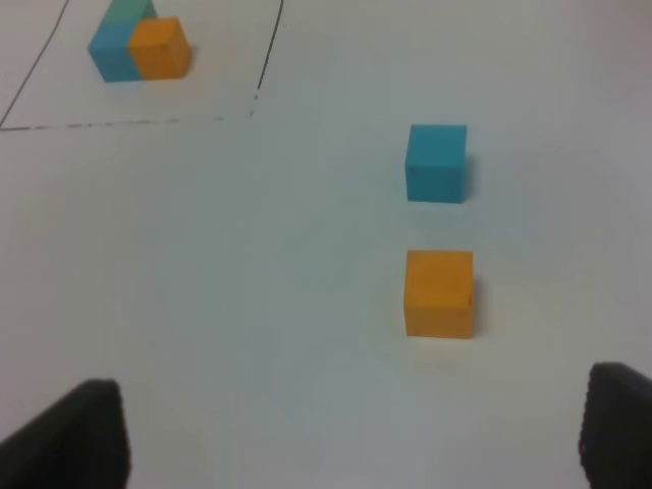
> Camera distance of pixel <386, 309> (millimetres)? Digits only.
388
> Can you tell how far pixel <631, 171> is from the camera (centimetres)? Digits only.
42.4
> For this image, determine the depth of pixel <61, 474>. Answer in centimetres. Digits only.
9.4
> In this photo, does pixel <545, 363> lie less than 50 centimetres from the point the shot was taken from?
yes
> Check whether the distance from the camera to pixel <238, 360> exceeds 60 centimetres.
no
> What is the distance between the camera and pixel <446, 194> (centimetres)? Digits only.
42.6
